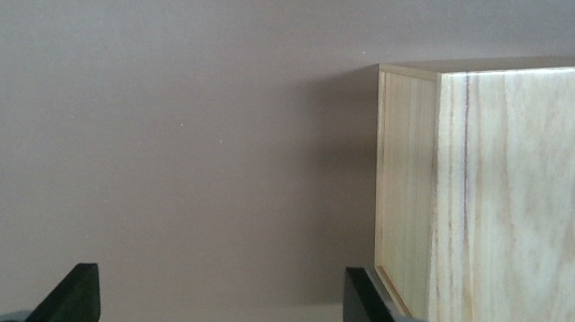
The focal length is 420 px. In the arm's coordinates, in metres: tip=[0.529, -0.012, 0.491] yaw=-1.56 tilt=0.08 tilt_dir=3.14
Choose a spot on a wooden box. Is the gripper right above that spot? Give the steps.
Wooden box: at (487, 209)
Spot straight below the gripper: (242, 121)
Gap right in the picture ≈ 0.275 m
Gap up in the picture ≈ -0.077 m
Picture right, in the arm's axes = (cos(yaw), sin(yaw)) = (cos(-1.56), sin(-1.56)) = (0.011, -1.000)
Picture up, in the arm's axes = (-sin(yaw), cos(yaw)) = (1.000, 0.011)
Move = gap right × picture right + gap up × picture up = 0.275 × (0.011, -1.000) + (-0.077) × (1.000, 0.011) = (-0.074, -0.276) m
Goal = tip + move = (0.529, -0.012) + (-0.074, -0.276) = (0.455, -0.288) m
Length of the move = √((-0.074)² + (-0.276)²) = 0.286 m
Lined up (within 0.02 m)? 0.286 ≥ 0.02, so no
